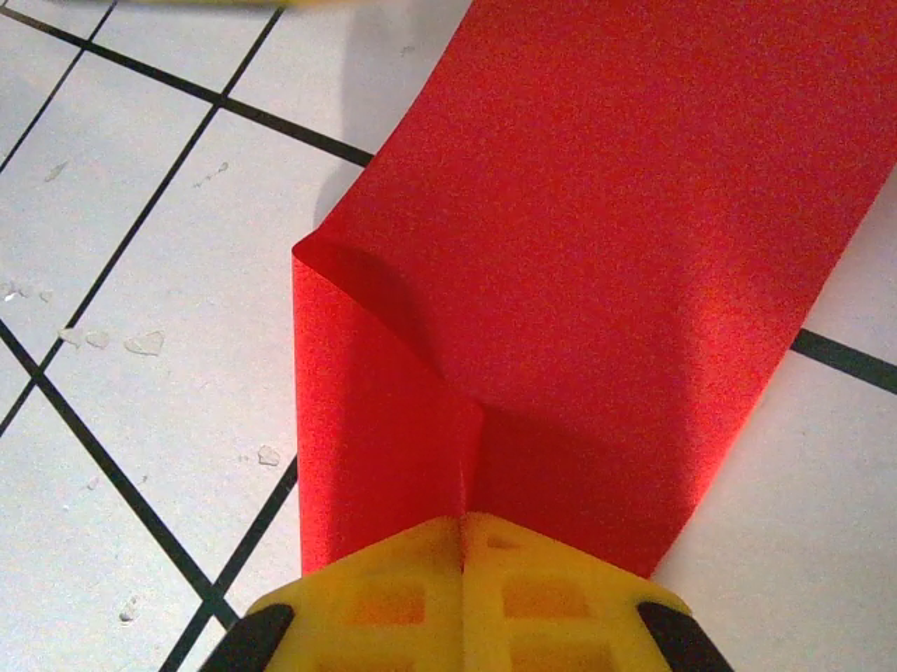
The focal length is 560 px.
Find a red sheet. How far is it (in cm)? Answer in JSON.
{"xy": [555, 294], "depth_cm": 10.2}
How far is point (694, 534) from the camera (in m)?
0.084
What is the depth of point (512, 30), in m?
0.126
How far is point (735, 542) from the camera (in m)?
0.081
